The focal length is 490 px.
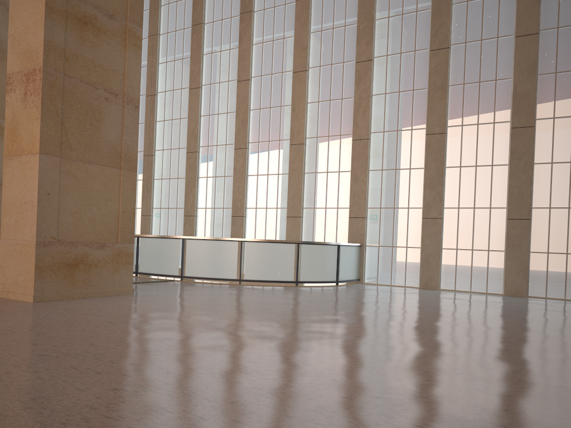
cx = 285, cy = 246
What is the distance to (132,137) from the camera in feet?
46.1

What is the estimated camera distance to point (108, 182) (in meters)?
13.4

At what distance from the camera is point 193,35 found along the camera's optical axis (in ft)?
89.1

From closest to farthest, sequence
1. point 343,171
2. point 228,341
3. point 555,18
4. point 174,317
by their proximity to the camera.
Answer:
1. point 228,341
2. point 174,317
3. point 555,18
4. point 343,171

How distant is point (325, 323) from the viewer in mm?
10333

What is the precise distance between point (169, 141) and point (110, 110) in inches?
591

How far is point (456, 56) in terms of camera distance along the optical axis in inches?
795

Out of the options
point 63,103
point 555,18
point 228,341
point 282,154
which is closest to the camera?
point 228,341

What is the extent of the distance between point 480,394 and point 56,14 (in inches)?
485

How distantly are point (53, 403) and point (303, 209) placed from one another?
63.7ft

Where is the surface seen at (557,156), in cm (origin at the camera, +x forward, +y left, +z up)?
(1830, -1008, 332)

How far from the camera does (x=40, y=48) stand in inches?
459

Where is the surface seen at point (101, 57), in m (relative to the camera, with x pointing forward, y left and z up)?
(13.06, 4.88, 5.01)

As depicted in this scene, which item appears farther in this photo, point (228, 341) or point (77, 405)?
point (228, 341)

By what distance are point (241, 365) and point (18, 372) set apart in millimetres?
2640

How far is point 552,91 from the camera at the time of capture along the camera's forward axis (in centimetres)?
1841

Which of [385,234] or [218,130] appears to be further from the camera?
[218,130]

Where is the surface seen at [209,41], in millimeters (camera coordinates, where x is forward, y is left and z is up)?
(26732, 4093, 11102)

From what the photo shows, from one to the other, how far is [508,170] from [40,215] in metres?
16.4

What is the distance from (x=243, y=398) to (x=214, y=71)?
24267 millimetres

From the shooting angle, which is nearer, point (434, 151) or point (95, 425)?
point (95, 425)

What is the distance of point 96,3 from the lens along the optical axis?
12877mm

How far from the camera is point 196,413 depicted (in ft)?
15.3
